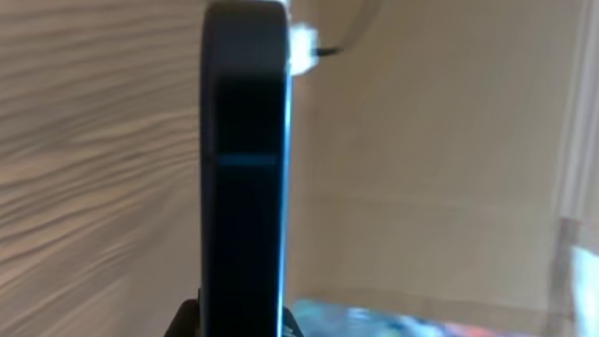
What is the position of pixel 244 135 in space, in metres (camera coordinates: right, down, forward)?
(-0.006, -0.004, 0.057)

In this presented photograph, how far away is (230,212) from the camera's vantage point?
0.197 feet

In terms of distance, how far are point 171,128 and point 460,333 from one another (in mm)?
819

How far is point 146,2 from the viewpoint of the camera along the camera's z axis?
29.7cm

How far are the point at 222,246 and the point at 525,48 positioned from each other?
35.20 inches

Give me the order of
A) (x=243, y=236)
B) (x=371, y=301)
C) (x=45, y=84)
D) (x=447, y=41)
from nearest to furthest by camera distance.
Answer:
(x=243, y=236)
(x=45, y=84)
(x=447, y=41)
(x=371, y=301)

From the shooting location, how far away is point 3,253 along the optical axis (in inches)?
7.77

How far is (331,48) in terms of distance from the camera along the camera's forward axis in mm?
904

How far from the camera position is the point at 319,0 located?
88.7 centimetres

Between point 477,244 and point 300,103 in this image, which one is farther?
point 477,244

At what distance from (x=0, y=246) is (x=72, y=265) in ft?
0.177

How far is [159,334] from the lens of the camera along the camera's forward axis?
0.360 metres

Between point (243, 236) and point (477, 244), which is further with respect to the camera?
point (477, 244)

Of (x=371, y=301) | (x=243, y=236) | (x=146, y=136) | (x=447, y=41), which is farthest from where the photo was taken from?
(x=371, y=301)

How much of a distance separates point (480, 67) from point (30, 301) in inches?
31.66

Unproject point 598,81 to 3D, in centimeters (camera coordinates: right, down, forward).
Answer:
(46.2, -13.7, 84.6)

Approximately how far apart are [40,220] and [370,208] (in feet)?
2.570

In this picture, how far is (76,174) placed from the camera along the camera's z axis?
0.243 m

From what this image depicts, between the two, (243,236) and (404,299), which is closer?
(243,236)

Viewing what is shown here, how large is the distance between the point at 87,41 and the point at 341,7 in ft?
2.293

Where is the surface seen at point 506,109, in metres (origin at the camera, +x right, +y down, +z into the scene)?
(0.336, -0.097, 0.880)

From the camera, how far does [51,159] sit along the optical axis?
22.2 centimetres

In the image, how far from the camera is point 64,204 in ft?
0.772
